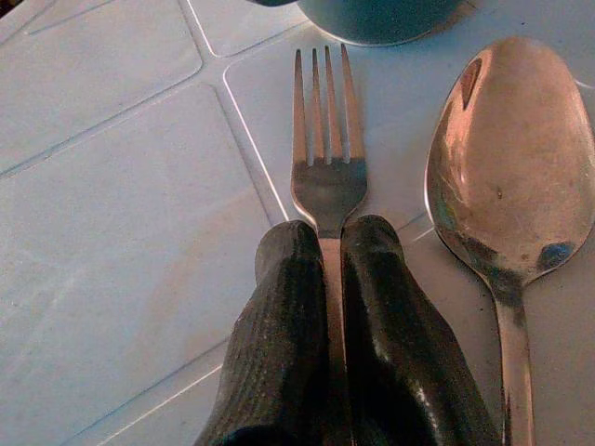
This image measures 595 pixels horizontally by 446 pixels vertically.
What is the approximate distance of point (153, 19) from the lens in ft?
0.607

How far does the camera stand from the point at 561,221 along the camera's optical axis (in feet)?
0.317

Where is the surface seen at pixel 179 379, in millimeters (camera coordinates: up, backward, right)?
(-41, -96, -30)

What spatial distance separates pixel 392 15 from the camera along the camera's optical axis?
124mm

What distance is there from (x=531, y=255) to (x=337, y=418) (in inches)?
2.53

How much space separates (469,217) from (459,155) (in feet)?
0.058

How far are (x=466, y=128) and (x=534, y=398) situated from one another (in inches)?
2.70

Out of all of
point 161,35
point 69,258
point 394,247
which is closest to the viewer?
point 394,247

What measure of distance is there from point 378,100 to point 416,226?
0.157 ft

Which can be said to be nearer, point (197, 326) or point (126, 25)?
point (197, 326)

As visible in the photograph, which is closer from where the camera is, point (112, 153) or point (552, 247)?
point (552, 247)

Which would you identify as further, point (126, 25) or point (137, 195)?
point (126, 25)

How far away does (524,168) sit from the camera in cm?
9.8

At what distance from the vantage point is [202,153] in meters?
0.131

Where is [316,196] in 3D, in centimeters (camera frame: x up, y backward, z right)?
(0.7, -11.3, 0.6)

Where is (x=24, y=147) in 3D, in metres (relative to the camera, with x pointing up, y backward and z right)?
(0.028, -0.147, -0.107)

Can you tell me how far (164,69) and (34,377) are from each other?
121 mm

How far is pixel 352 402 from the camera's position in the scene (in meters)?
0.072

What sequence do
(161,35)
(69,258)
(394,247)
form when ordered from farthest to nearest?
(161,35), (69,258), (394,247)

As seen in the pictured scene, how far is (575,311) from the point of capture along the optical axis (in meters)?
0.088

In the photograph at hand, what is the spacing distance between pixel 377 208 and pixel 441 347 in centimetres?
5.3

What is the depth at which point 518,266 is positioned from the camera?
0.313 ft

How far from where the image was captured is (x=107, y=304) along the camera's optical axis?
0.360ft
